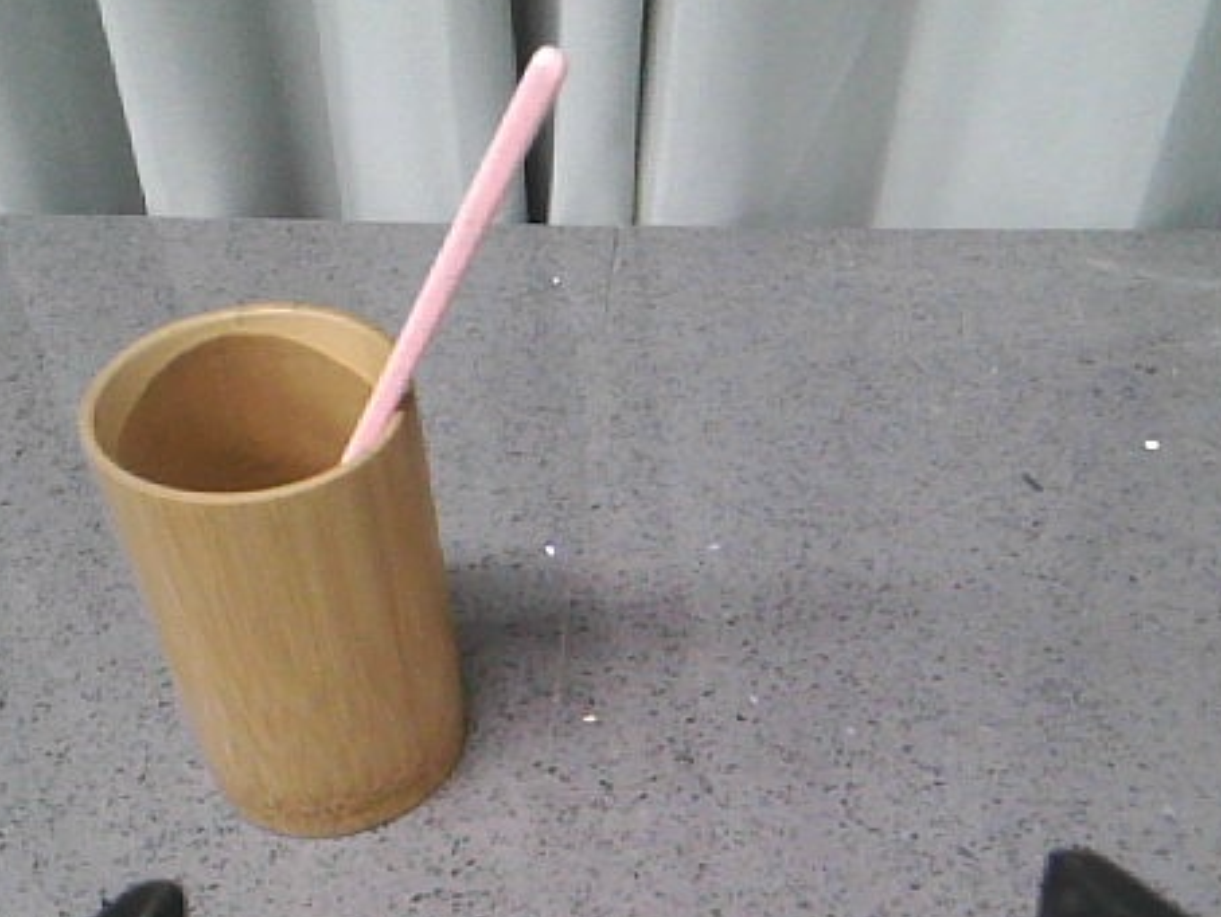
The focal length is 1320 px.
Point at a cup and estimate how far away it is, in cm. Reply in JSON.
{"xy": [286, 568], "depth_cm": 30.5}
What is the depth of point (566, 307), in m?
0.59
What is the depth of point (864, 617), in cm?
44.5
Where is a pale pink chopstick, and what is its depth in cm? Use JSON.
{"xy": [544, 71], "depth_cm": 25.3}
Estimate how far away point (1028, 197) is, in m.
0.63
